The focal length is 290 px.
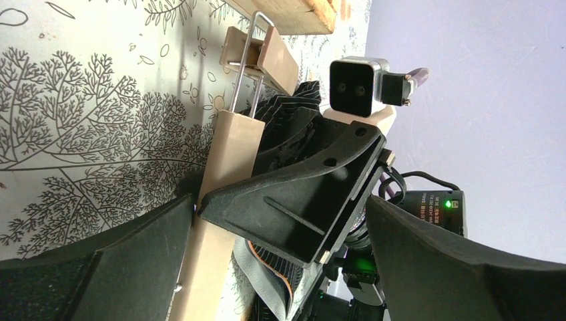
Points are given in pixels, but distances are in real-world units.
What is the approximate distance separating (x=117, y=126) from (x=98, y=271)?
0.237ft

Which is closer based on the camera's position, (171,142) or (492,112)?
(171,142)

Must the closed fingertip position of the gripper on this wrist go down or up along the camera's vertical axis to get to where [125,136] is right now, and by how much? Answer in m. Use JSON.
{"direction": "up", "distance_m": 0.032}

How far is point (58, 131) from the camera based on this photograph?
0.103m

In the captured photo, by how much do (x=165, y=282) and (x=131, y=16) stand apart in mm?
112

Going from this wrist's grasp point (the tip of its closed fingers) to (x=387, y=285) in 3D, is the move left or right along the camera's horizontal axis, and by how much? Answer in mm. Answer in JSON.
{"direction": "right", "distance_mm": 45}

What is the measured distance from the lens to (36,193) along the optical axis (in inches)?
3.93

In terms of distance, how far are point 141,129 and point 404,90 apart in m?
0.186

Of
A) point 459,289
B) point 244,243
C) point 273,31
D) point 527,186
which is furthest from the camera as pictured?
point 527,186

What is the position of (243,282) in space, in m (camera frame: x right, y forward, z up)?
(-0.038, 0.267, -0.112)

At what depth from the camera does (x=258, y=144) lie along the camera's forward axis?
6.08 inches

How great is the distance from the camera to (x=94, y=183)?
0.389ft

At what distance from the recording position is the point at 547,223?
63.4 cm

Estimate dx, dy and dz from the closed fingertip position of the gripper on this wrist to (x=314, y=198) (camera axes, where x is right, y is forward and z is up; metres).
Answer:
(0.021, 0.030, -0.002)

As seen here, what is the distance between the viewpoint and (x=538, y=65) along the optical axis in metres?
0.598

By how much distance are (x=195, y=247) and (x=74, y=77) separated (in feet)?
0.300

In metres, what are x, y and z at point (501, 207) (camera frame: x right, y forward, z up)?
(0.506, 0.661, -0.104)

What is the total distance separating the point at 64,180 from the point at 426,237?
0.130 metres

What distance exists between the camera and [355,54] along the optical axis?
566 mm

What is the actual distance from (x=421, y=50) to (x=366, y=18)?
6.15 inches

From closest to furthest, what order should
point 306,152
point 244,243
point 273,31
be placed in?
point 273,31 → point 306,152 → point 244,243

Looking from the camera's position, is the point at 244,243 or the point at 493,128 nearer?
the point at 244,243

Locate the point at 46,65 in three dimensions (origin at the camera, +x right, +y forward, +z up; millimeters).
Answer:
(-81, 96, 33)

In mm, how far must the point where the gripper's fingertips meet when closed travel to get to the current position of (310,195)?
33

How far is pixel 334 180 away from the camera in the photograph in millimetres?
182

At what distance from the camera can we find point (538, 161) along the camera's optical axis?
24.50 inches

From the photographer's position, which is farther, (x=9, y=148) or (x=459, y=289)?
(x=9, y=148)
